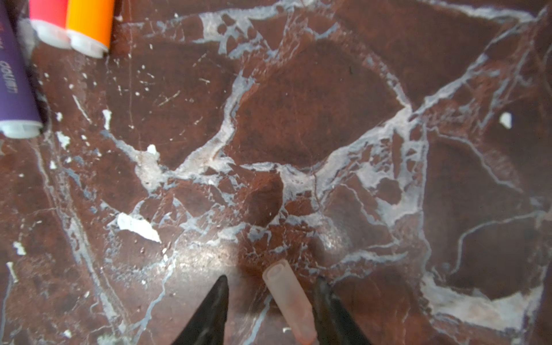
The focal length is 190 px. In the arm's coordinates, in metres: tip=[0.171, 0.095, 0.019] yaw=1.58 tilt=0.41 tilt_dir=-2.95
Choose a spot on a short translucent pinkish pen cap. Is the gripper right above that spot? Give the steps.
Short translucent pinkish pen cap: at (279, 277)
Spot straight below the gripper: (268, 269)
Offset right in the image ≈ 0.005 m
Offset up in the image ≈ -0.003 m
Image right, in the arm's axes = (cos(yaw), sin(yaw)) = (cos(1.58), sin(1.58)) = (-0.009, 1.000)
Image up, in the arm's axes = (-sin(yaw), cos(yaw)) = (-1.000, -0.009)
Move = offset right × image right + offset up × image up = 0.005 × (-0.009, 1.000) + (-0.003) × (-1.000, -0.009) = (0.003, 0.005) m
New position = tip + move = (0.171, 0.095) + (0.003, 0.005) = (0.174, 0.100) m
Length of the move = √(0.003² + 0.005²) = 0.006 m
Lined up (within 0.02 m)? 0.006 < 0.02, so yes
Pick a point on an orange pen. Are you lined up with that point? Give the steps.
Orange pen: at (89, 13)
Spot straight below the gripper: (268, 269)
Offset right in the image ≈ -0.083 m
Offset up in the image ≈ 0.121 m
Image right, in the arm's axes = (cos(yaw), sin(yaw)) = (cos(1.58), sin(1.58)) = (-0.009, 1.000)
Image up, in the arm's axes = (-sin(yaw), cos(yaw)) = (-1.000, -0.009)
Move = offset right × image right + offset up × image up = -0.083 × (-0.009, 1.000) + 0.121 × (-1.000, -0.009) = (-0.120, -0.084) m
New position = tip + move = (0.171, 0.095) + (-0.120, -0.084) = (0.051, 0.011) m
Length of the move = √((-0.120)² + (-0.084)²) = 0.146 m
Lined up (within 0.02 m)? 0.146 ≥ 0.02, so no
